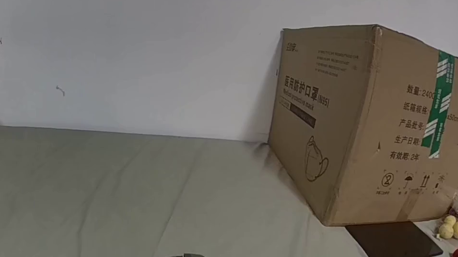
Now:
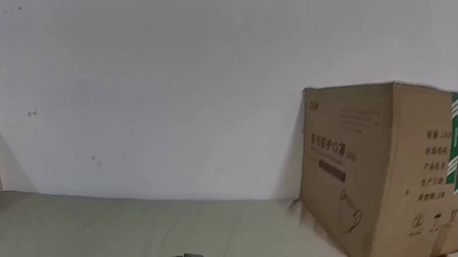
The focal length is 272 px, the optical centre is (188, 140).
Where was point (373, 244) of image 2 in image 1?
[337, 197]
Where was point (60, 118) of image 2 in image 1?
[25, 47]
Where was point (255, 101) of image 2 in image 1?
[229, 37]
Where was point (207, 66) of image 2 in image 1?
out of view
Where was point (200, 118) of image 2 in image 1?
[170, 50]
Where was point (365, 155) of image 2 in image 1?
[338, 101]
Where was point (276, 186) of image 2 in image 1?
[245, 127]
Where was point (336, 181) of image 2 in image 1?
[306, 126]
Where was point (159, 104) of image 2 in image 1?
[128, 33]
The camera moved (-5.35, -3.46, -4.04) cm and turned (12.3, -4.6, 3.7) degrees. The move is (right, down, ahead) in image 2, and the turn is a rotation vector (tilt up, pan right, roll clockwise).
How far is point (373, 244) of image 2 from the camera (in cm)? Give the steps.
Same point in image 1: (337, 197)
Lens distortion: too large to triangulate
Depth by eye ≈ 56.3 cm
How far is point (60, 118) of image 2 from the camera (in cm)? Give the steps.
Same point in image 1: (25, 47)
Lens distortion: too large to triangulate
Depth by eye ≈ 117.2 cm
